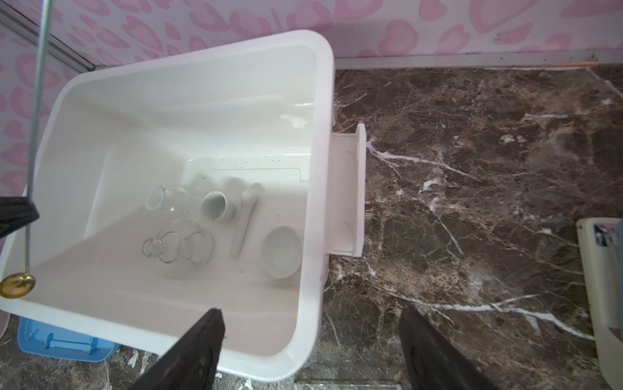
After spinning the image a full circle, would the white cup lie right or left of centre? Left.
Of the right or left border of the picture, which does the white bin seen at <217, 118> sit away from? Right.
